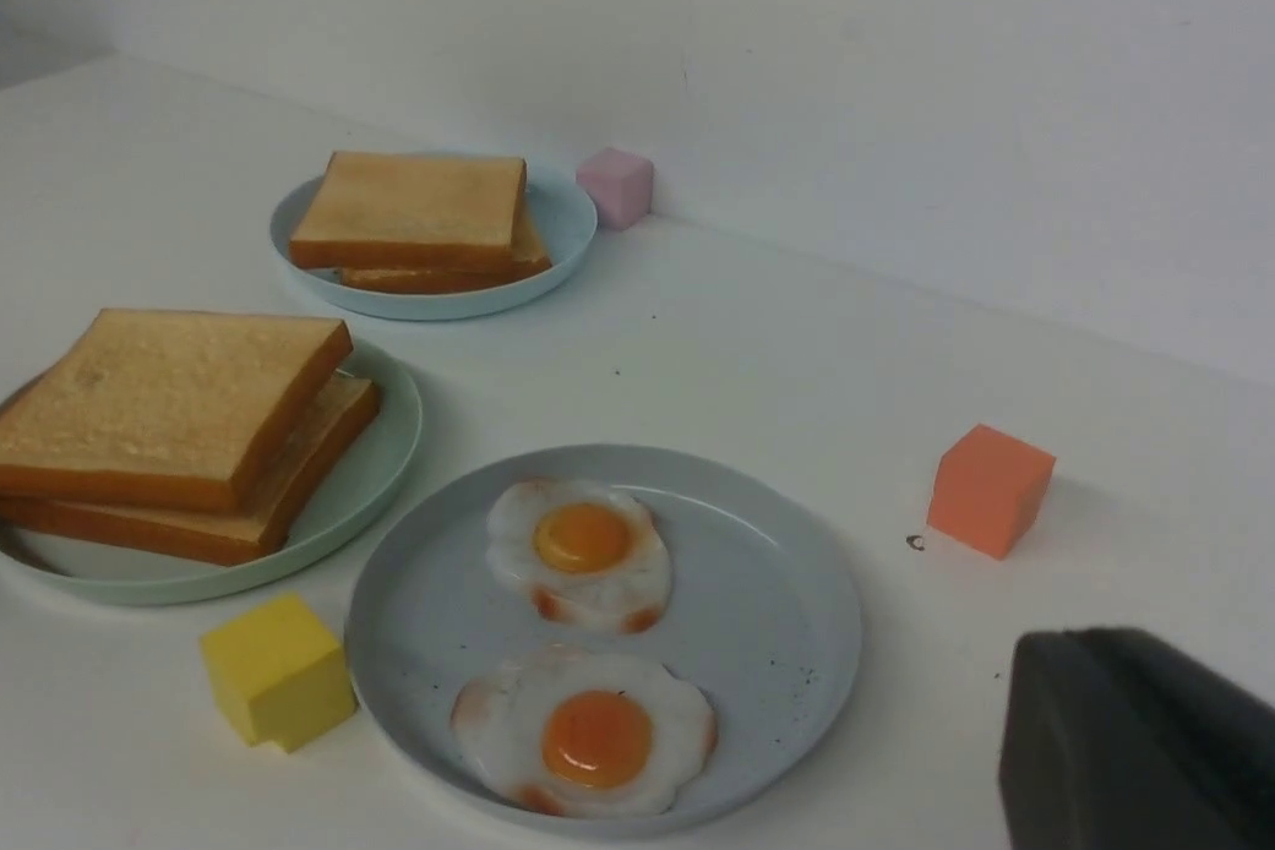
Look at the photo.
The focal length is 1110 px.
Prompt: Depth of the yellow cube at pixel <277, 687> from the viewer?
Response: Approx. 35.8 centimetres

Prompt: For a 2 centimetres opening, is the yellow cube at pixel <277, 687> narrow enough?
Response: No

